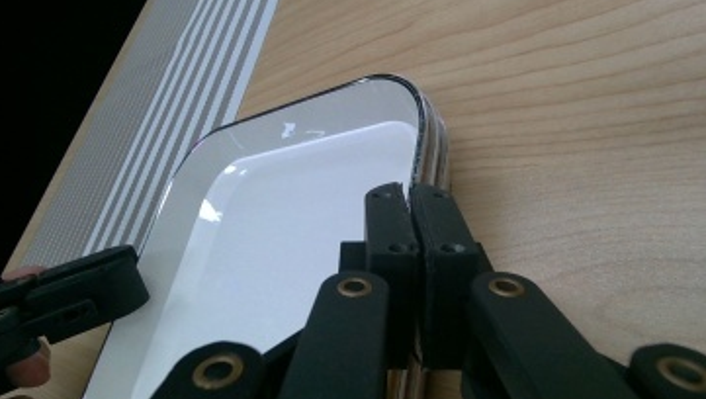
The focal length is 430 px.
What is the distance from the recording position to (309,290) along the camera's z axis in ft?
0.54

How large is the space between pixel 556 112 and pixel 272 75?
181mm

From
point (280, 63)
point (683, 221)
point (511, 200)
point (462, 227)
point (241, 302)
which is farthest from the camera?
point (280, 63)

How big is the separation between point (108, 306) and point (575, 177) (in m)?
0.19

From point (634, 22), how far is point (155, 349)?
0.23 meters

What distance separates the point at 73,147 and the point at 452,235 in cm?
53.4

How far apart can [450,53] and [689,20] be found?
8.1 centimetres

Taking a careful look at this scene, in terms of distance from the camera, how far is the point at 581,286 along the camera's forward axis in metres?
0.11

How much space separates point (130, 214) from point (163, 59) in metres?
0.19

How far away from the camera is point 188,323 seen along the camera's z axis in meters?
0.20

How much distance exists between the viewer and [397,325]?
79mm

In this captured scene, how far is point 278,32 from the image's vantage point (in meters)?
0.29

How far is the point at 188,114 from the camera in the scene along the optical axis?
0.32 metres

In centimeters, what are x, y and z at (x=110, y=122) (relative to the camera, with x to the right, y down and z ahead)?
(-24.8, -7.9, 44.3)

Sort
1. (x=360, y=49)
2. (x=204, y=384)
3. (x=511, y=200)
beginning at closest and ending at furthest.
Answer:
1. (x=204, y=384)
2. (x=511, y=200)
3. (x=360, y=49)

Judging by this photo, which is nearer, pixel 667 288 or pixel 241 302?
pixel 667 288

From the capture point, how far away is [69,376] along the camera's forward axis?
27.1 cm

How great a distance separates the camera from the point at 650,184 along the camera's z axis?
0.356 feet

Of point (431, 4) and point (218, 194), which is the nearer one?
point (431, 4)

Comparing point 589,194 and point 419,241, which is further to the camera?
point 589,194

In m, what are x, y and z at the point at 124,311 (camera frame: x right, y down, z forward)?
(-0.101, 0.050, 0.192)

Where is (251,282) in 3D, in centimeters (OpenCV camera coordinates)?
(-4.3, 3.6, 18.5)

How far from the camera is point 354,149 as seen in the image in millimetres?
176
